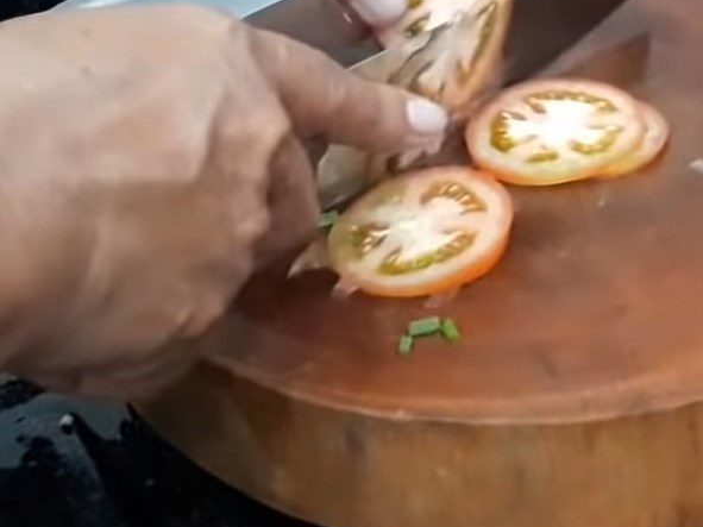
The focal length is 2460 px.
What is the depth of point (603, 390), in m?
0.71
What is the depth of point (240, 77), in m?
0.71
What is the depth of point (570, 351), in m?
0.73
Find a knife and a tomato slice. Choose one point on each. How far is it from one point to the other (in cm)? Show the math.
Knife: pixel (440, 49), depth ≈ 83.2 cm
Tomato slice: pixel (421, 233), depth ≈ 78.6 cm
Difference across the image ≈ 6.0 cm
Depth difference = 83.2 - 78.6 = 4.6 cm
Distance = √(difference across the image² + depth difference²) = √(6.0² + 4.6²) = 7.6 cm
